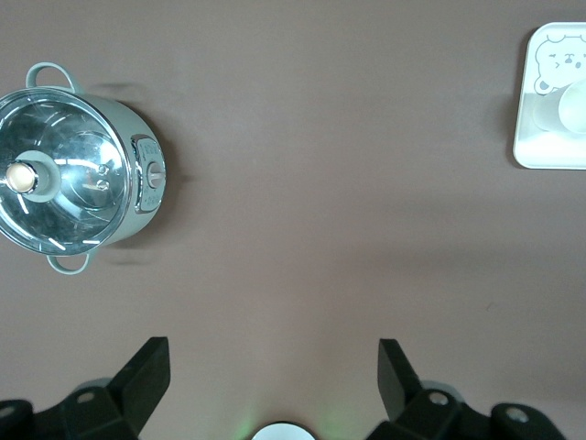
distance camera to point (169, 313)	685 mm
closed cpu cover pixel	not in the image
distance camera to point (445, 340)	660 mm
distance camera to the tray	580 mm
